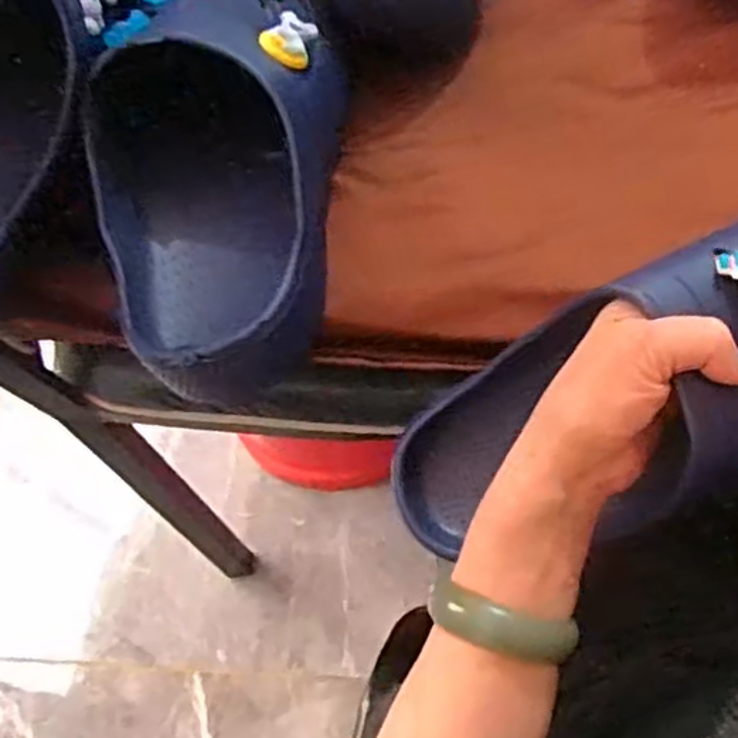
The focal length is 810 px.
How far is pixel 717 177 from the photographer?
44.2 centimetres

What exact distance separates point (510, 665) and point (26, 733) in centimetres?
84.4

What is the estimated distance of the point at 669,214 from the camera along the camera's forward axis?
448mm

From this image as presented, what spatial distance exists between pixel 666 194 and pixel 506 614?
0.880ft

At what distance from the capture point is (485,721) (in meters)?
0.31

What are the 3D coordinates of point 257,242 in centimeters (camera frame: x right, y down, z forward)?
(-5.7, -6.9, 49.3)

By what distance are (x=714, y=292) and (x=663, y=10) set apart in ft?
0.81

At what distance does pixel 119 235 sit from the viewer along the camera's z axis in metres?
0.44

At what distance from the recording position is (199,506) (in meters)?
0.88

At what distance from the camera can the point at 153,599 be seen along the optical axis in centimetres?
102.5

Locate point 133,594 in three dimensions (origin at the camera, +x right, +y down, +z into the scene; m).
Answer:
(-0.272, 0.280, 1.034)

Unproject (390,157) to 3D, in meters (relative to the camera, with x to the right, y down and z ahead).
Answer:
(0.018, -0.119, 0.486)

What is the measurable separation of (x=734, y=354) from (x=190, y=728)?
84.1 centimetres

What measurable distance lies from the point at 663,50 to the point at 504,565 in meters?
0.33

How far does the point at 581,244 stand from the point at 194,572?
0.73 metres

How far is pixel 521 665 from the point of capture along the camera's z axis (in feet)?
1.03

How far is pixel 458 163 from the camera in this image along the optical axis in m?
0.48

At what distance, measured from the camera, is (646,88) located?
471 mm
